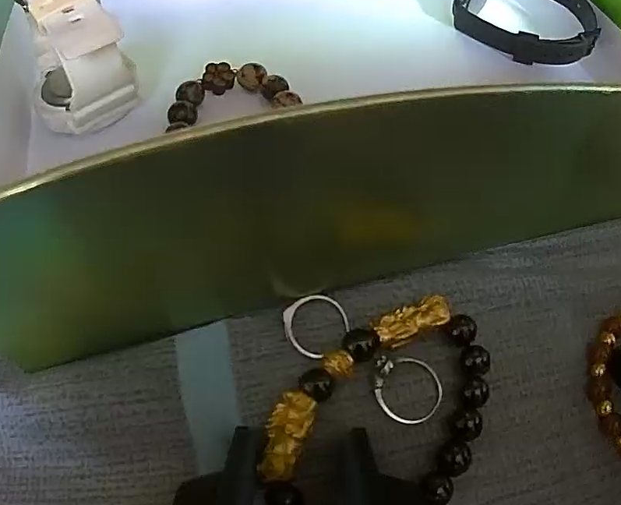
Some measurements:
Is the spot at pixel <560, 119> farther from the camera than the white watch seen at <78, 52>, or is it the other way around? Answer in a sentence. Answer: Of the pair the spot at pixel <560, 119> and the white watch seen at <78, 52>, the one farther out is the white watch seen at <78, 52>.
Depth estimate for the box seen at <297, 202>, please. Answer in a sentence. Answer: Along the camera's viewing axis, the box seen at <297, 202> is 0.096 m out.
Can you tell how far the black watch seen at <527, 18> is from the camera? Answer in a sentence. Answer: The camera is separated from the black watch seen at <527, 18> by 0.237 m.
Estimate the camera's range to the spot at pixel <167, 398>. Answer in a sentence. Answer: The spot at pixel <167, 398> is at a depth of 0.120 m.
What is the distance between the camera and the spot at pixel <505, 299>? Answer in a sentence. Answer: The z-distance from the camera to the spot at pixel <505, 299> is 0.143 m.
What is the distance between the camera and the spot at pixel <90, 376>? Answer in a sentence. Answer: The photo places the spot at pixel <90, 376> at a depth of 0.121 m.
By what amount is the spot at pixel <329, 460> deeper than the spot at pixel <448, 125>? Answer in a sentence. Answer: The spot at pixel <329, 460> is farther from the camera than the spot at pixel <448, 125> by 0.028 m.
